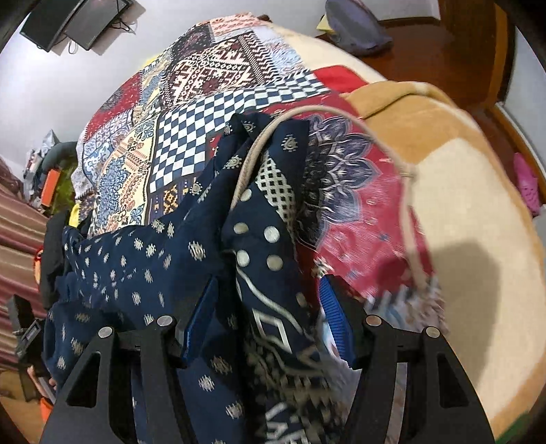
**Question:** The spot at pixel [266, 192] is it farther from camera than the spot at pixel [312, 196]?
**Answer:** no

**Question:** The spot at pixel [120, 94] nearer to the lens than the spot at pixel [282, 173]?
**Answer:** no

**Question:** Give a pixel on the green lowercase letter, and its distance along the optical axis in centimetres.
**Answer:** I can't find the green lowercase letter in this picture.

